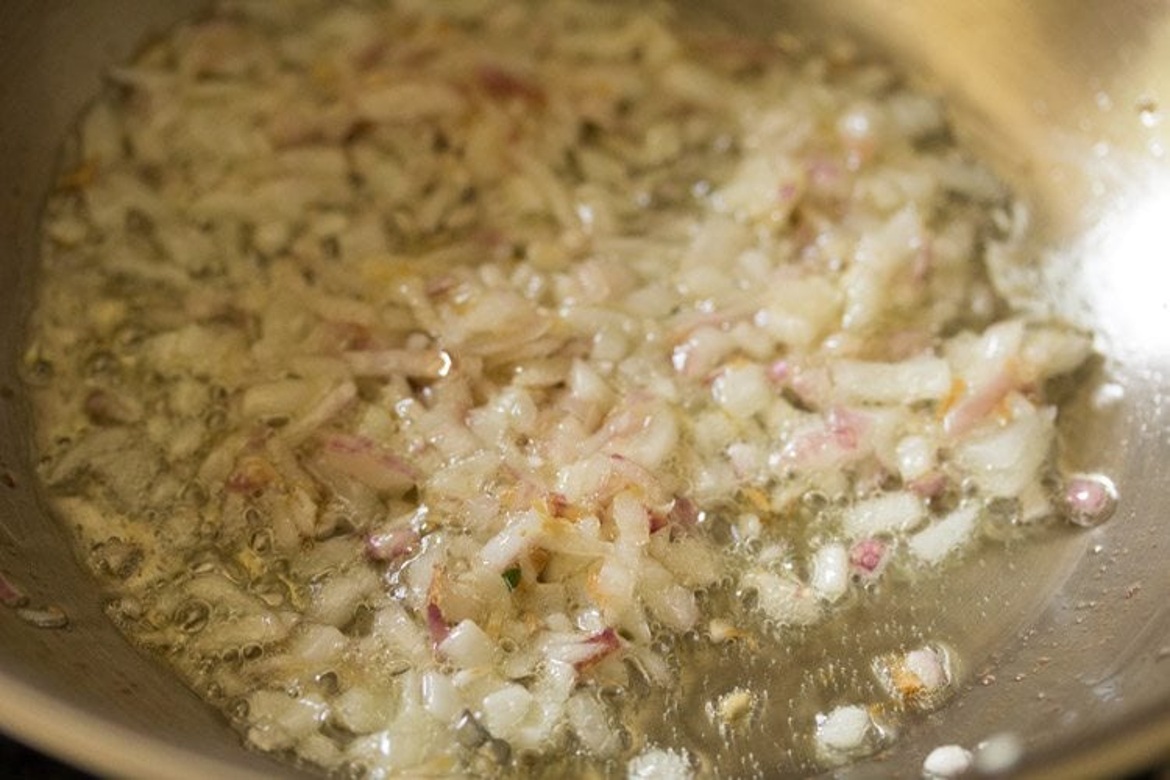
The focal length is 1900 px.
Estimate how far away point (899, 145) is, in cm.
32.5
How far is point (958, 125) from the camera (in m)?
0.332
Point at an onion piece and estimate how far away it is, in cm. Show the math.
Pixel: (367, 464)
Opposite edges: (325, 445), (414, 484)
Apparent span = √((414 − 325)² + (484 − 445)²) = 97 px
True span ≈ 1.4 cm
Distance = focal length × true span ÷ apparent span = 1900 × 1.4 ÷ 97 = 27.4 cm
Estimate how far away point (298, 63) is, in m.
0.330
